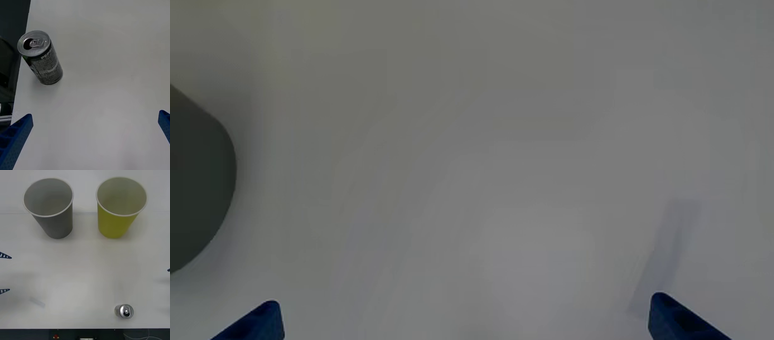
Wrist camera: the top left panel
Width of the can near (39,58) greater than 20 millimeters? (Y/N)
Y.
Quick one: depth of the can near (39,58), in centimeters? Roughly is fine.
The can near (39,58) sits about 26 centimeters away.
